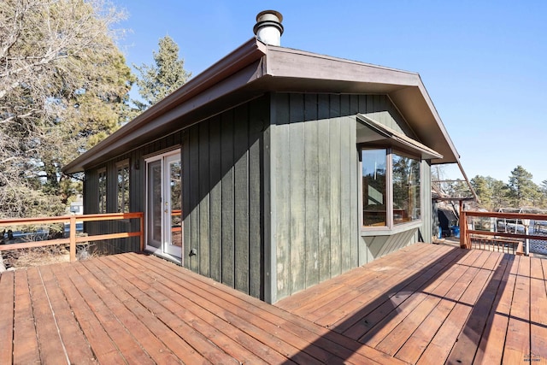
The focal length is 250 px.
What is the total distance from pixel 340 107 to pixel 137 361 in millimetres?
3260

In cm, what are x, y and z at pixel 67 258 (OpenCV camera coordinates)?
(-778, 288, 956)

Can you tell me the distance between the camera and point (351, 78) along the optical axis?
9.12 ft

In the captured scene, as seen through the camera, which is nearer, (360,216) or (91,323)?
(91,323)

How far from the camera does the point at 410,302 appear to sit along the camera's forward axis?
2439 mm

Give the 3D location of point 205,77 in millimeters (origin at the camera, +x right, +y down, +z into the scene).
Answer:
(-640, -990, 2379)

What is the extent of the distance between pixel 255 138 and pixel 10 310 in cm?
285

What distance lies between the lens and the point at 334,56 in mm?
2514

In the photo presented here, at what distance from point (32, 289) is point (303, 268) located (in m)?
3.15

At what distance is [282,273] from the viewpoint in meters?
2.55

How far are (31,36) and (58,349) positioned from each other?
9.51 metres

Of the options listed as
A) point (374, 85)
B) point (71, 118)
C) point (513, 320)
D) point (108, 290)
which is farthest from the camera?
point (71, 118)

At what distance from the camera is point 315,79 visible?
2.45 metres

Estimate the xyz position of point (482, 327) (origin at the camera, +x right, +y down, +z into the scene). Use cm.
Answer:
(163, 113, 197)

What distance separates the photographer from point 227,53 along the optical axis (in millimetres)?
2086

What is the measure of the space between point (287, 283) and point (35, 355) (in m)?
1.96

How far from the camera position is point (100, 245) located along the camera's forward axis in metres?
7.63

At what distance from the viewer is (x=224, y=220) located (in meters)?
3.02

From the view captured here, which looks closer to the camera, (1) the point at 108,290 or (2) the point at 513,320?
(2) the point at 513,320

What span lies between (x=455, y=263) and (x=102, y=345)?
14.6 ft

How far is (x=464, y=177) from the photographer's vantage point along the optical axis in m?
7.66

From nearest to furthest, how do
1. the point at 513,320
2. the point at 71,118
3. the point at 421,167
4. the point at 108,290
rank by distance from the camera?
the point at 513,320
the point at 108,290
the point at 421,167
the point at 71,118

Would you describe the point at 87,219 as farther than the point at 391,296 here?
Yes
